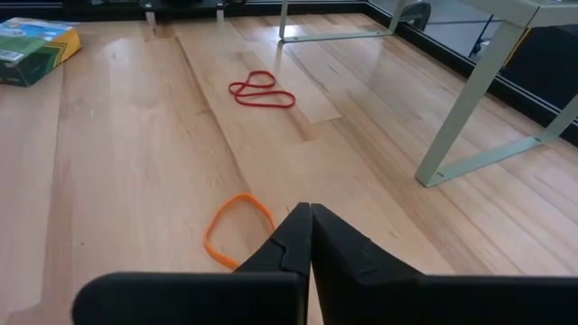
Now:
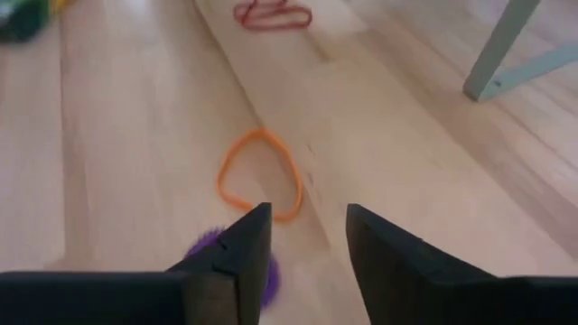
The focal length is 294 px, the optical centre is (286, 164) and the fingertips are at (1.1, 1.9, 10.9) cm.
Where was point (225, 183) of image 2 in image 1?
[212, 241]
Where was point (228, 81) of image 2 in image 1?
[219, 146]
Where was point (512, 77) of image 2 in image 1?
[450, 170]
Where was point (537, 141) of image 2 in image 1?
[471, 224]
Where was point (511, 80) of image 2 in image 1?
[450, 173]
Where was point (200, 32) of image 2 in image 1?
[196, 98]
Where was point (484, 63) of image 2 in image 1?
[431, 157]
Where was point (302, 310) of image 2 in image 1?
out of view
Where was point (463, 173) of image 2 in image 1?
[416, 247]
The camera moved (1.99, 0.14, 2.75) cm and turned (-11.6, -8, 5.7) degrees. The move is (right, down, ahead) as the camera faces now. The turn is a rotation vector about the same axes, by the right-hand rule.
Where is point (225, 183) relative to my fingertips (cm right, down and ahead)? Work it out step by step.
Match in image 1: (212, 241)
Lens distortion: small
Corrected for the turn = (212, 241) rotated by (11.6, 8, -5.7) degrees = (261, 183)
Disparity in x = 261 - 225 = 36 px
Pixels from centre = 261 - 286 = -25 px
Depth = (focal length * move right - pixels from centre * move ahead) / disparity = (294 * 1.99 - (-25) * 2.75) / 36 = (585.06 - (-68.75)) / 36 = 653.81 / 36 = 18.2 cm
Right of the camera = (x - centre x) * depth / focal length = (225 - 286) * 18.2 / 294 = -3.8 cm
Down from the camera = (y - centre y) * depth / focal length = (183 - 164) * 18.2 / 294 = 1.2 cm
Offset = (right, down, depth) - fingertips = (-3.8, 1.2, 18.2) - (1.1, 1.9, 10.9) = (-4.9, -0.7, 7.3) cm
Between the fingers? no
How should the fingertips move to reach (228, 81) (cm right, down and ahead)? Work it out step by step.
Match in image 1: (219, 146)
Lens distortion: small
Corrected for the turn = (219, 146) rotated by (11.6, 8, -5.7) degrees = (255, 91)
Disparity in x = 255 - 228 = 27 px
Pixels from centre = 255 - 286 = -31 px
Depth = (focal length * move right - pixels from centre * move ahead) / disparity = (294 * 1.99 - (-31) * 2.75) / 27 = (585.06 - (-85.25)) / 27 = 670.31 / 27 = 24.8 cm
Right of the camera = (x - centre x) * depth / focal length = (228 - 286) * 24.8 / 294 = -4.9 cm
Down from the camera = (y - centre y) * depth / focal length = (81 - 164) * 24.8 / 294 = -7.0 cm
Offset = (right, down, depth) - fingertips = (-4.9, -7.0, 24.8) - (1.1, 1.9, 10.9) = (-6.0, -8.9, 13.9) cm
Between the fingers? no
